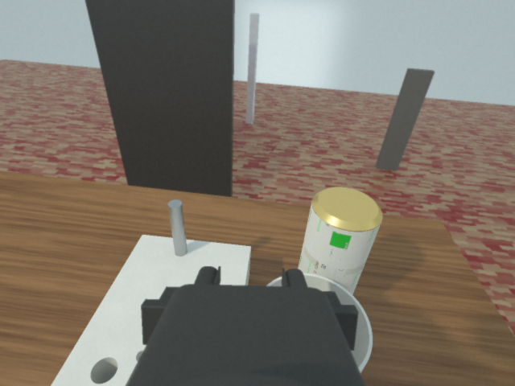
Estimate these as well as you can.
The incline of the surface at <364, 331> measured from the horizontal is 88 deg.
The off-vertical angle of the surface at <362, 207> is 90 deg.
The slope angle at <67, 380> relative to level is 0 deg.
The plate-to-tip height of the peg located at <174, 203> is 6 centimetres.
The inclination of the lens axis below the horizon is 35 deg.
